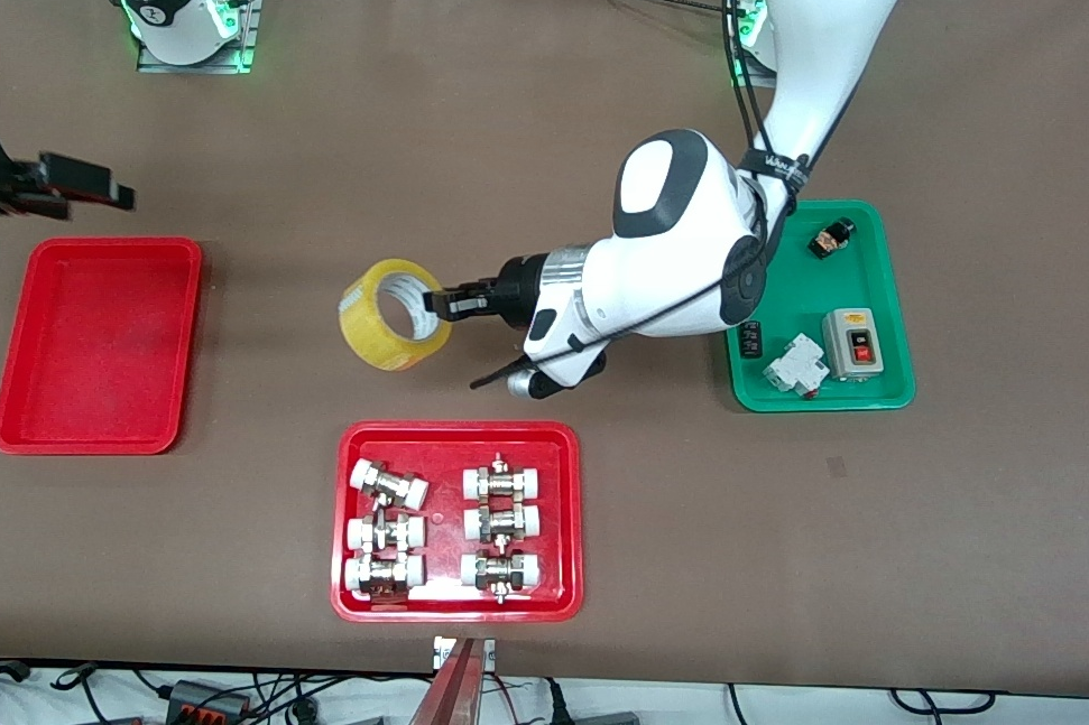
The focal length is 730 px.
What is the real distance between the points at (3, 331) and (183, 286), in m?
0.275
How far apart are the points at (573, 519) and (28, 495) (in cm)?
76.5
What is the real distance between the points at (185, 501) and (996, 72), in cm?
149.3
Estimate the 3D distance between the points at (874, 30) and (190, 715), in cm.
106.1
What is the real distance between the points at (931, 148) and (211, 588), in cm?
130.6
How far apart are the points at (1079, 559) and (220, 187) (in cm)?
137.4
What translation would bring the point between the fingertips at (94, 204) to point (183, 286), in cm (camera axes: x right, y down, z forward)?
-7.7, 6.1, 40.2
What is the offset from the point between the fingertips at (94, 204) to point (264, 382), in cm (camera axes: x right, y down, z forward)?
5.7, 20.6, 36.8
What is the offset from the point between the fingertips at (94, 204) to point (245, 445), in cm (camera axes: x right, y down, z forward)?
3.8, 29.4, 33.9
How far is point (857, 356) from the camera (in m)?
1.041
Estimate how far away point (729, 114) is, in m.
1.237
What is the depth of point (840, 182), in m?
1.192
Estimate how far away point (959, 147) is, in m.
1.212
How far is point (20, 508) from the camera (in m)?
1.026
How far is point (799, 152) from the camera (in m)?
0.662
